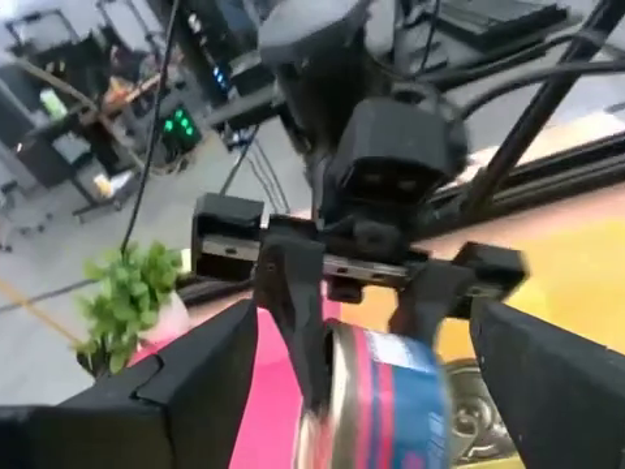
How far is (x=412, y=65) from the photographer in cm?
87.3

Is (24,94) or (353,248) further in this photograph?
(24,94)

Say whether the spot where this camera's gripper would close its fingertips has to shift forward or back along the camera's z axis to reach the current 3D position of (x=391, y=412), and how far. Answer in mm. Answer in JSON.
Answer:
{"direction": "forward", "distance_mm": 35}

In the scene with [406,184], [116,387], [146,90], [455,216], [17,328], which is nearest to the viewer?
[116,387]

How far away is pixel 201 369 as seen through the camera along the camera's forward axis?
71mm

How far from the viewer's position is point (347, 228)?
22.8 centimetres

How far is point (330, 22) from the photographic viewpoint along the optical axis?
0.223m

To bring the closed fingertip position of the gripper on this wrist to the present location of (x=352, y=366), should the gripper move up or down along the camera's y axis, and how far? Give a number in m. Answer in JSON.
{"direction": "down", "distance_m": 0.028}

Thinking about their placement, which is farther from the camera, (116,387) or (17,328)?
(17,328)

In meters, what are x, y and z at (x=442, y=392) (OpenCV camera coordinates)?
(0.047, 0.058, 0.152)

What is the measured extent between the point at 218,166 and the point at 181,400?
13.429 feet

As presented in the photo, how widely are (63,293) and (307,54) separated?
3.664 metres

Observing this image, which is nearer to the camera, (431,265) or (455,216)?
(431,265)

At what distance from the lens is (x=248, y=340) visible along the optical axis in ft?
0.315

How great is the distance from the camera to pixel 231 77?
3.233 ft

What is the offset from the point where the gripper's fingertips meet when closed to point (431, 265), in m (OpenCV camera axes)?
(0.048, -0.004, 0.108)

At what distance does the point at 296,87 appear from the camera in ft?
0.797

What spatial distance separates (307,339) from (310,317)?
1.1 cm

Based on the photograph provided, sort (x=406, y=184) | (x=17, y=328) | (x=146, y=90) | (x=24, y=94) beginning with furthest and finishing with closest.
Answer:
(x=146, y=90), (x=24, y=94), (x=17, y=328), (x=406, y=184)

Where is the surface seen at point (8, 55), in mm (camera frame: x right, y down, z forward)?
(-3008, -1772, 4245)

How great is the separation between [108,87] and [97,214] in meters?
1.367

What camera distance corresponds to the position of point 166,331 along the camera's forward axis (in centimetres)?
52.4

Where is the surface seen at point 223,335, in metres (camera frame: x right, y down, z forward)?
(-0.017, 0.020, 0.083)

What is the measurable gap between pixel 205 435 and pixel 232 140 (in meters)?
1.057

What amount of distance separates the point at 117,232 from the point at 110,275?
12.155 feet

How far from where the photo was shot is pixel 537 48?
2.514 feet

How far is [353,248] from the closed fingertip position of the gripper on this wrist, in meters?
0.121
